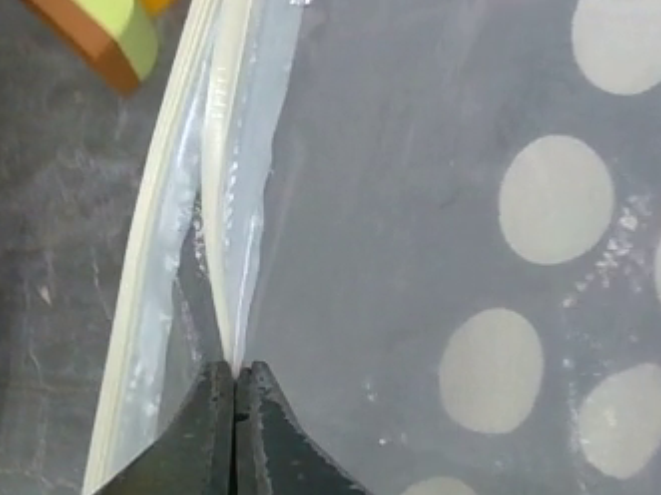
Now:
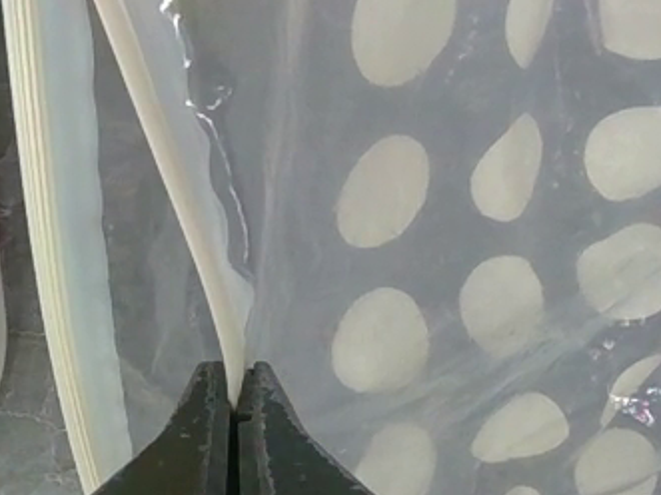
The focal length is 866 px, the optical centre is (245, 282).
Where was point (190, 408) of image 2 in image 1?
on the gripper
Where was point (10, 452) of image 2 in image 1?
out of view
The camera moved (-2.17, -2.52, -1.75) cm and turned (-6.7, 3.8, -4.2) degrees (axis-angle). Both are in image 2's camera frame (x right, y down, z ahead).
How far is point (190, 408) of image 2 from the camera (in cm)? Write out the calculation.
Match in image 1: it moves with the camera, so can't triangulate
Depth by eye ~ 12.0 cm
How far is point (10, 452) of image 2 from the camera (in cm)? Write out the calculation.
Match in image 1: out of view, so can't triangulate
Depth by eye ~ 30.7 cm
